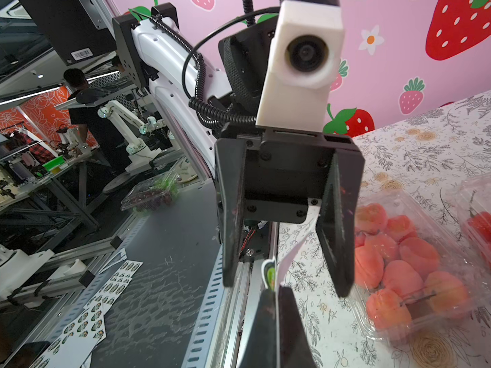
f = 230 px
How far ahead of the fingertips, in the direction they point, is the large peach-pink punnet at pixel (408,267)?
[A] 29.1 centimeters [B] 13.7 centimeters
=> [B]
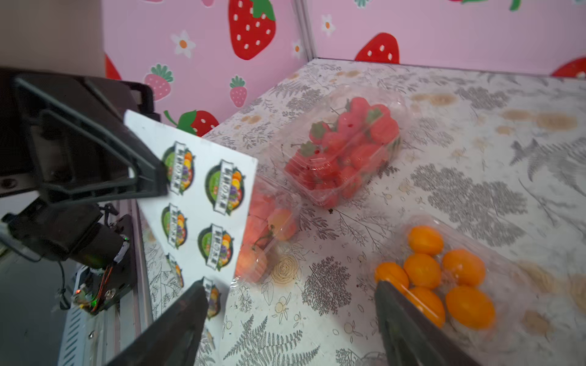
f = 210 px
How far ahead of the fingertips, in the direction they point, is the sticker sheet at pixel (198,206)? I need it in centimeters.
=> 1.2 centimeters
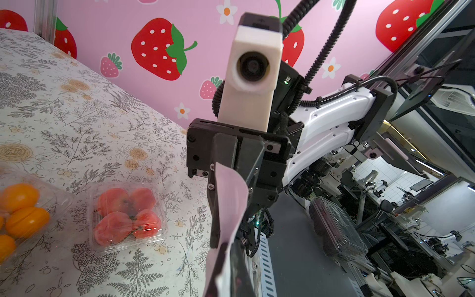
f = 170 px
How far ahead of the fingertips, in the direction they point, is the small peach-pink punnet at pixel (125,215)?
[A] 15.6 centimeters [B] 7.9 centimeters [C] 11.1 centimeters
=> [C]
